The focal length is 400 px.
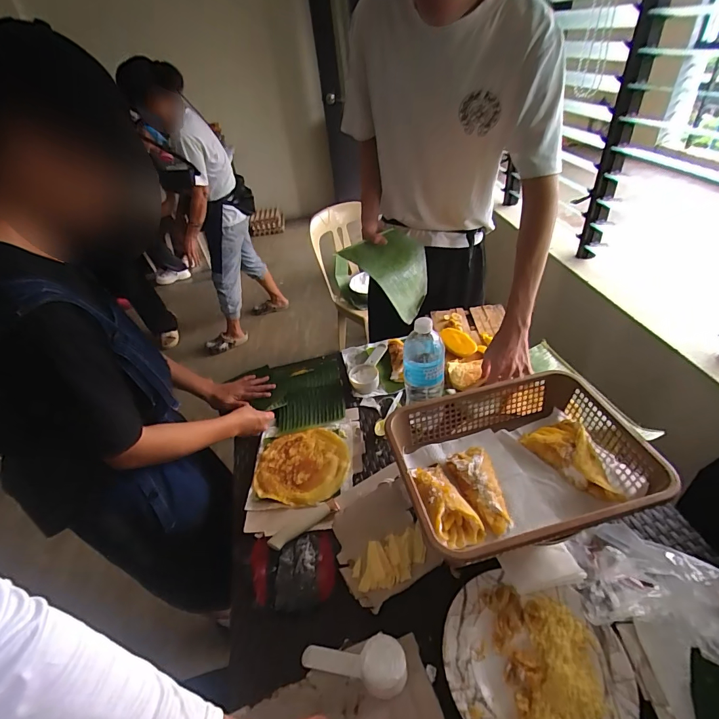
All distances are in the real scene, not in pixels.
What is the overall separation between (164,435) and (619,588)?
2.396 feet

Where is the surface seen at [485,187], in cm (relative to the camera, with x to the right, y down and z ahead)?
(29.2, -40.1, 92.1)

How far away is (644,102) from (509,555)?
4.937ft

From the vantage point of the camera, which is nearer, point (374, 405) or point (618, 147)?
point (374, 405)

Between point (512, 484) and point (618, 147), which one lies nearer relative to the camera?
point (512, 484)

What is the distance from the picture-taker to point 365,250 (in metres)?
0.981

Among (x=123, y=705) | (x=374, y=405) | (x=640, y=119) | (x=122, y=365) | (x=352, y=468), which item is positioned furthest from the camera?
(x=640, y=119)

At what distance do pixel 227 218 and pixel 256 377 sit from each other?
57.00 inches

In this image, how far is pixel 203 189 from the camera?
1958 millimetres

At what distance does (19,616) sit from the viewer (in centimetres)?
30.5

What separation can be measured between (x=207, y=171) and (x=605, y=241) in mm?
1852

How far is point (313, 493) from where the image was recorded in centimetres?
74.6

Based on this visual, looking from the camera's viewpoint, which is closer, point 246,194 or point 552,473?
point 552,473

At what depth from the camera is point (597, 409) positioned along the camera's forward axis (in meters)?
0.654

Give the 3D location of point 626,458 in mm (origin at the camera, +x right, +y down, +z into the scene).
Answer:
(407, 151, 603)

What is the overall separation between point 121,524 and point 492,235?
7.588ft

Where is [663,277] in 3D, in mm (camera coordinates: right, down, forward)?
(1270, -344, 1653)

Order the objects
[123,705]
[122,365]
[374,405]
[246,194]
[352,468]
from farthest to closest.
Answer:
[246,194], [374,405], [352,468], [122,365], [123,705]

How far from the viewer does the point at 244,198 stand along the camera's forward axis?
2.165 meters

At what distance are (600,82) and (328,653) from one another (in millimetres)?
1714

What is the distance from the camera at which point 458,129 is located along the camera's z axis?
842 mm

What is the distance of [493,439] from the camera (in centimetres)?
70.8

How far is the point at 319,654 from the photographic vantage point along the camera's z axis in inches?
21.72
